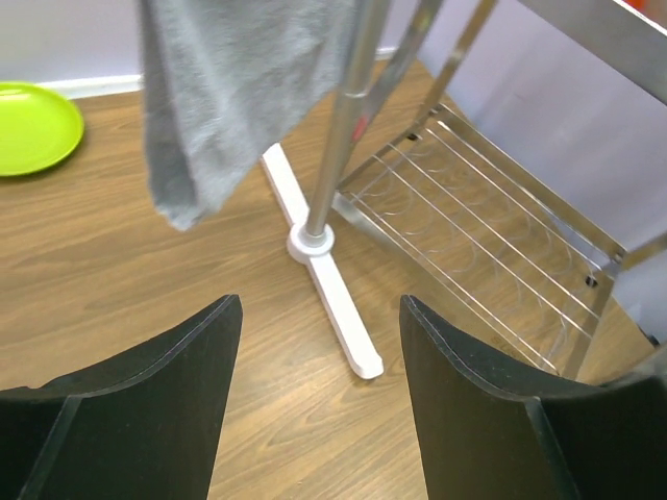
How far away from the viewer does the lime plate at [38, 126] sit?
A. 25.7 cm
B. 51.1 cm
B
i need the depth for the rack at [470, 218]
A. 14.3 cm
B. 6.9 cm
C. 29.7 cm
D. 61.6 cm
D
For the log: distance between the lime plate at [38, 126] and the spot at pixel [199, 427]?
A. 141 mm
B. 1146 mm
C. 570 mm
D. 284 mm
C
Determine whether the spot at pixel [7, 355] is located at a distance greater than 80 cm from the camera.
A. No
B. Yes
A
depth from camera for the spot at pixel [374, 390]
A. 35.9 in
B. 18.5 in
B
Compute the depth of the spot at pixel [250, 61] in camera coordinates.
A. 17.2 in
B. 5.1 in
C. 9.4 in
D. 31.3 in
C
